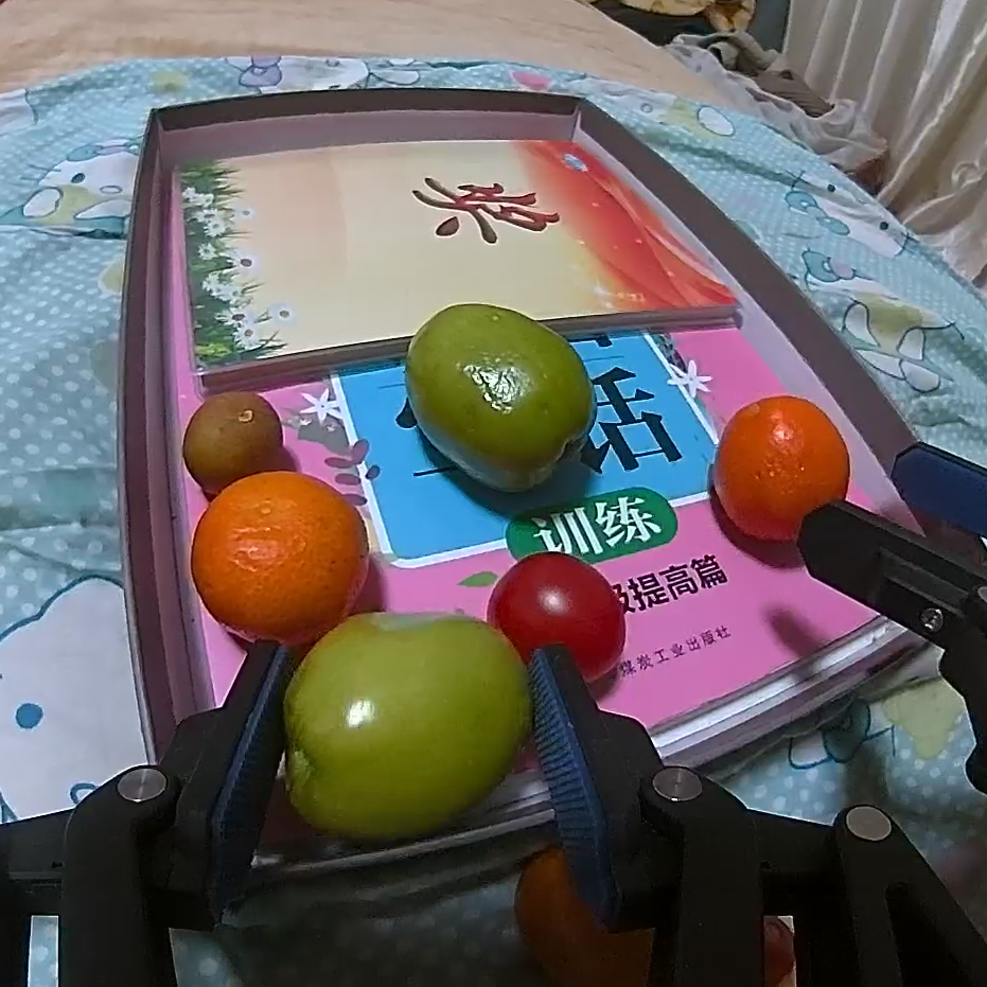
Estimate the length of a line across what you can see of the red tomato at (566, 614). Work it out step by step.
Actual size ~ 2.9 cm
Endpoints: (493, 590), (625, 634)
Size in pixels = sqrt((625 - 493)**2 + (634 - 590)**2) = 139 px
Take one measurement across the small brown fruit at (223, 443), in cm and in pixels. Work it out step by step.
Actual size ~ 2.5 cm
Endpoints: (183, 458), (281, 423)
Size in pixels = sqrt((281 - 183)**2 + (458 - 423)**2) = 104 px
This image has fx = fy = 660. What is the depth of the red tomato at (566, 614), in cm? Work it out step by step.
Distance from the camera = focal length * actual size / size in pixels = 660 * 2.9 / 139 = 13.8 cm
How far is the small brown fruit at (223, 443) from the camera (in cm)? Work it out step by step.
Distance from the camera = focal length * actual size / size in pixels = 660 * 2.5 / 104 = 15.9 cm
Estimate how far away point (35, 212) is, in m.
0.230
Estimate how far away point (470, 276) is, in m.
0.215
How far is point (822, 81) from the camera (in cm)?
121.9
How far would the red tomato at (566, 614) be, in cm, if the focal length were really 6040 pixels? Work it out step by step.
Distance from the camera = focal length * actual size / size in pixels = 6040 * 2.9 / 139 = 126.0 cm
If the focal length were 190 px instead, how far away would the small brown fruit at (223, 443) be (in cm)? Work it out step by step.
Distance from the camera = focal length * actual size / size in pixels = 190 * 2.5 / 104 = 4.6 cm
